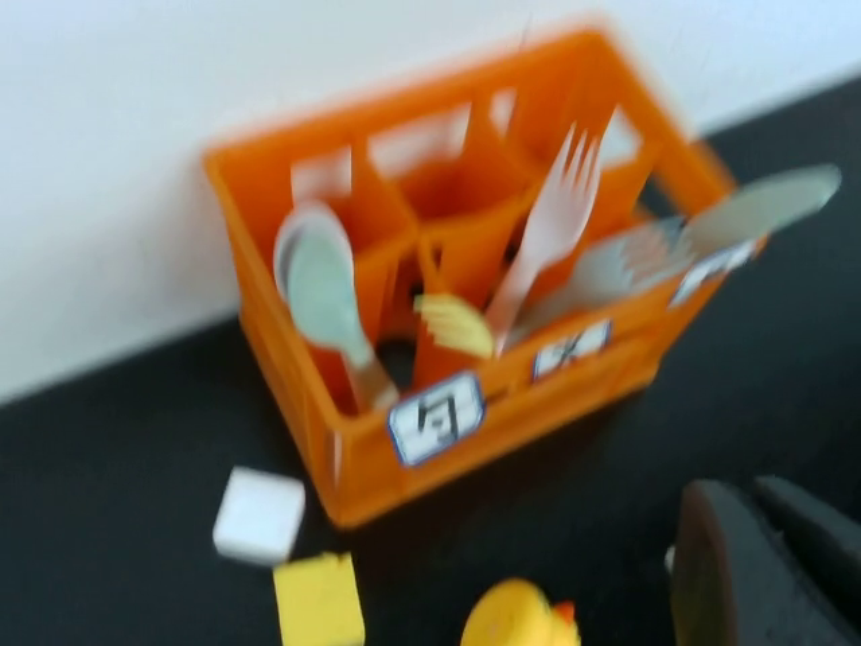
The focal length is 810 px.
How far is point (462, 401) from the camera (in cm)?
32.2
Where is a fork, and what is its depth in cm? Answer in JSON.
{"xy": [560, 214], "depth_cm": 38.0}
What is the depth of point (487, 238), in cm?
38.9
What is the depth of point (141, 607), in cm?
39.7
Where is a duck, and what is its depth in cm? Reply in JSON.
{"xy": [513, 615], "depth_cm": 38.0}
